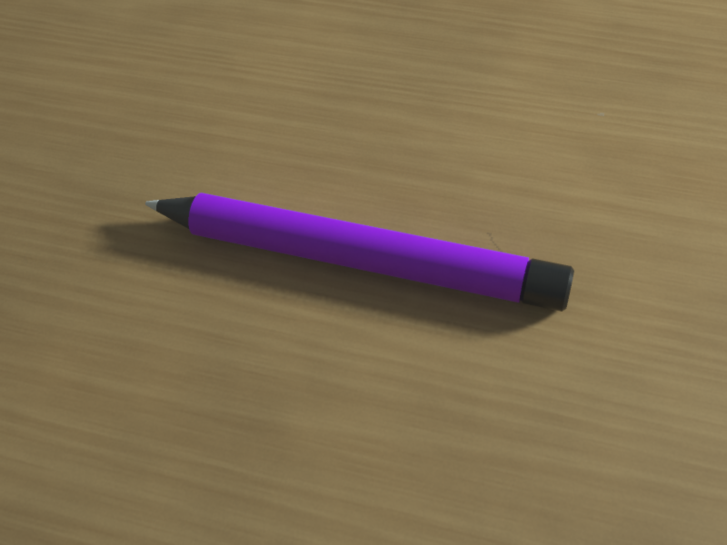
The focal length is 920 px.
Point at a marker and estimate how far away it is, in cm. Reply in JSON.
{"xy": [373, 249], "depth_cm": 25.2}
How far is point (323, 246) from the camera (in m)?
0.255
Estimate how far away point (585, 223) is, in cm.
26.7
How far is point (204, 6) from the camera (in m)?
0.336
